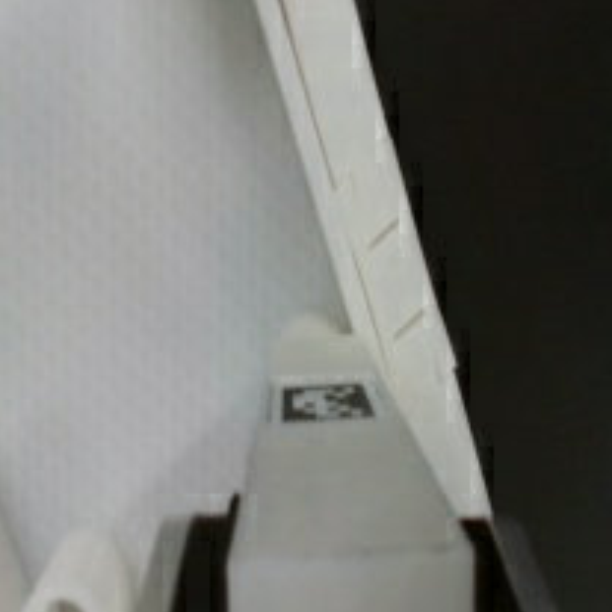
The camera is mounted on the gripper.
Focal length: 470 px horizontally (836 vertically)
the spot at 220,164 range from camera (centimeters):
17.7
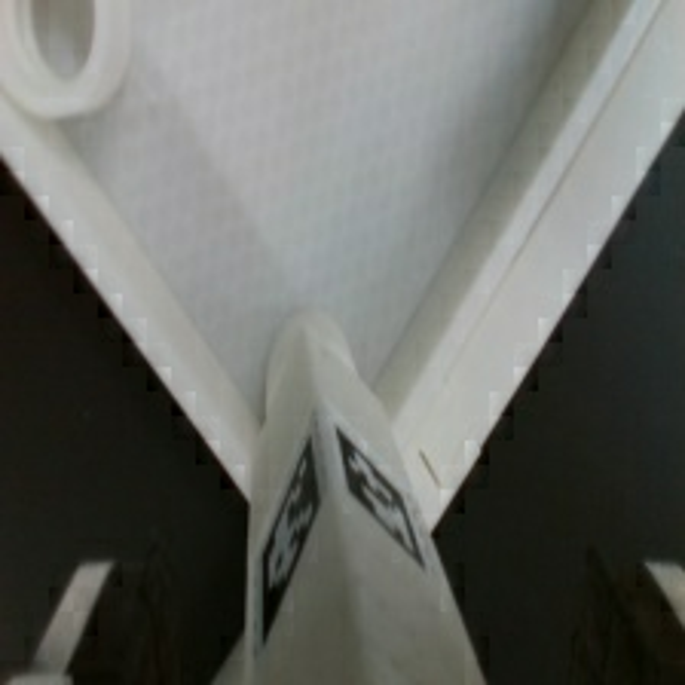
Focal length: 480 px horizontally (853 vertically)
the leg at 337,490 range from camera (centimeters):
9.2
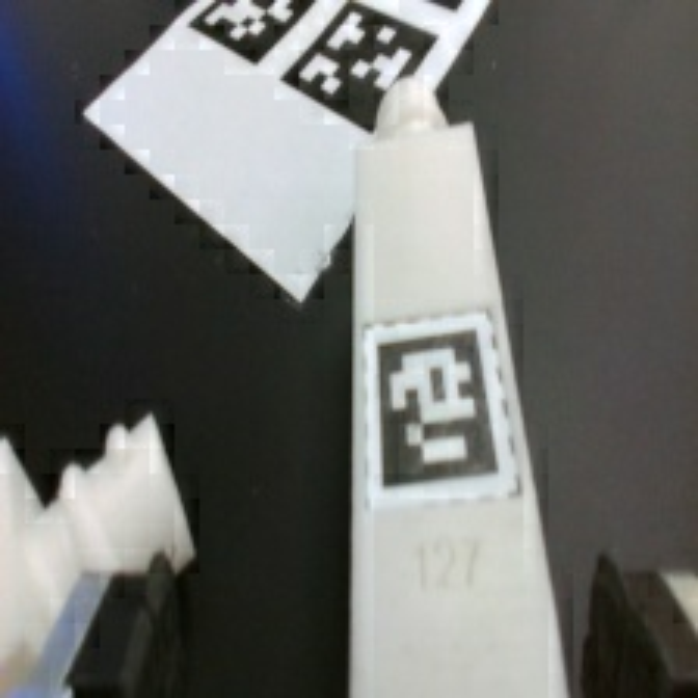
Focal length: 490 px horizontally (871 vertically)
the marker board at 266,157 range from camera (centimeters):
18.3
